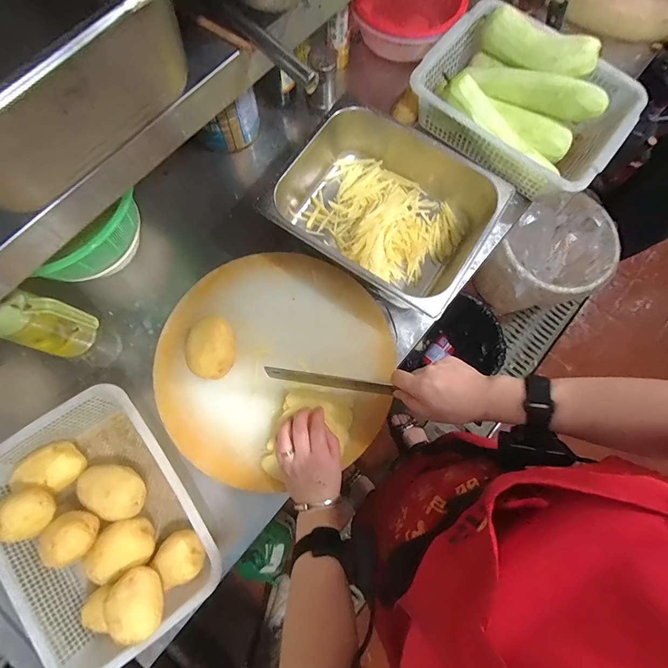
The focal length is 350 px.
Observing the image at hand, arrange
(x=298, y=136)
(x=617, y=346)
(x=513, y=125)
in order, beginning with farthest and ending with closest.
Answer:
(x=617, y=346) > (x=298, y=136) > (x=513, y=125)

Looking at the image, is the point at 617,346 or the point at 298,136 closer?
the point at 298,136

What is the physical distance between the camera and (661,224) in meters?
1.010

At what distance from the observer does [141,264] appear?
0.611m

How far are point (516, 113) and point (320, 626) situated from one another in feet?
2.429

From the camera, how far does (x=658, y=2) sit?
58.2cm

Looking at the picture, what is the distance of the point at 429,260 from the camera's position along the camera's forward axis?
2.003 ft

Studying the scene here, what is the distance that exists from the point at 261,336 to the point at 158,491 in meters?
0.268

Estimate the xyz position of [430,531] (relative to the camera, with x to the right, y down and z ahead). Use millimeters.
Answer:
(104, 214, 384)

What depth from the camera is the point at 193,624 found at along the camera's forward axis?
0.989m

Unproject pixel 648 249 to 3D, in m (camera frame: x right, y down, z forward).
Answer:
(0.969, -0.262, 1.090)

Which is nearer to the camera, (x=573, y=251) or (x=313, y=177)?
(x=313, y=177)

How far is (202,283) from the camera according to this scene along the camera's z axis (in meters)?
0.553

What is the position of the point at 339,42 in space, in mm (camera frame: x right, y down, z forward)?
(10, -511, 620)

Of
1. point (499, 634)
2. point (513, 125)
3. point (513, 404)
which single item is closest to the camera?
point (499, 634)

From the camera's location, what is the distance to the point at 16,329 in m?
0.447

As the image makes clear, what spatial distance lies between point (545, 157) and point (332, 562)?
26.10 inches

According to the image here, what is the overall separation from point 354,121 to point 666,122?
943 mm

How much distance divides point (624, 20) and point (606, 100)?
0.212 meters

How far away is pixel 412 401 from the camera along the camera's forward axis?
436mm

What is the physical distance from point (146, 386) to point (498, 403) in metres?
0.506

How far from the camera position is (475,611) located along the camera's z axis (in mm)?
208

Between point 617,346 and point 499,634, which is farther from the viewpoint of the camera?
point 617,346
